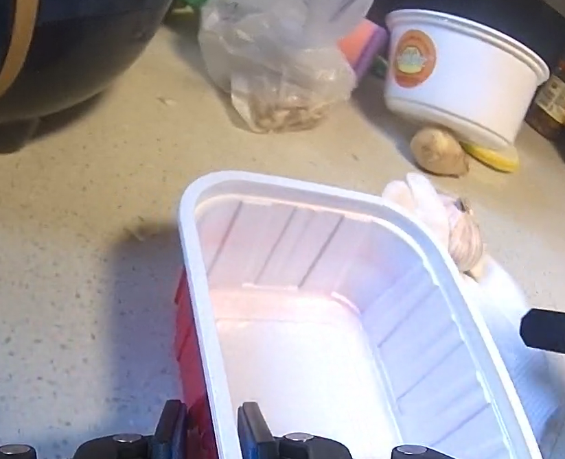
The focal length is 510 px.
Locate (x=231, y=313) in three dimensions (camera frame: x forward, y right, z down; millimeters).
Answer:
(206, -20, 34)

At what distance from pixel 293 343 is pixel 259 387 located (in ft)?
0.090

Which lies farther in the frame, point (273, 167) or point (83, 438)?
point (273, 167)

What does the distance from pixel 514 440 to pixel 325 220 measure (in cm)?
11.0

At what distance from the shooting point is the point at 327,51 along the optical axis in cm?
32.0

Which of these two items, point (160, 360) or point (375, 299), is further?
point (375, 299)

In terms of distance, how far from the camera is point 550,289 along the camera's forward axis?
0.363 metres

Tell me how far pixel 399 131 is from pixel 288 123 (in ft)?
0.437

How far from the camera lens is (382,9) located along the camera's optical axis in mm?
558

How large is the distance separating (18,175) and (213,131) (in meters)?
0.126

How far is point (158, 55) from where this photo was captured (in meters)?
0.360

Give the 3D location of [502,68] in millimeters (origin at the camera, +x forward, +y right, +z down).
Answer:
(347, 167, -122)

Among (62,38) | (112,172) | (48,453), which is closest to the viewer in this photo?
(48,453)

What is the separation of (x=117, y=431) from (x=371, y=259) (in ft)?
0.406

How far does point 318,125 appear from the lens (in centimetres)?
37.3

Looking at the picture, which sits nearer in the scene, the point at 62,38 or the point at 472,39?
the point at 62,38

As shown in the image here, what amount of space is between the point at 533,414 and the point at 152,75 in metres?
0.320

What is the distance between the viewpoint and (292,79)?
32.4 centimetres

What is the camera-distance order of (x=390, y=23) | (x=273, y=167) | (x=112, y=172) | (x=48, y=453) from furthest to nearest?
(x=390, y=23), (x=273, y=167), (x=112, y=172), (x=48, y=453)

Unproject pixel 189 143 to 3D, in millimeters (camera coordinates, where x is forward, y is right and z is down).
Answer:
(292, -53, -51)

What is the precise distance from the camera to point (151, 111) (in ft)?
0.985

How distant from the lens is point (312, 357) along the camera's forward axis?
20.7 centimetres

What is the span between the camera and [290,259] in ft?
0.691
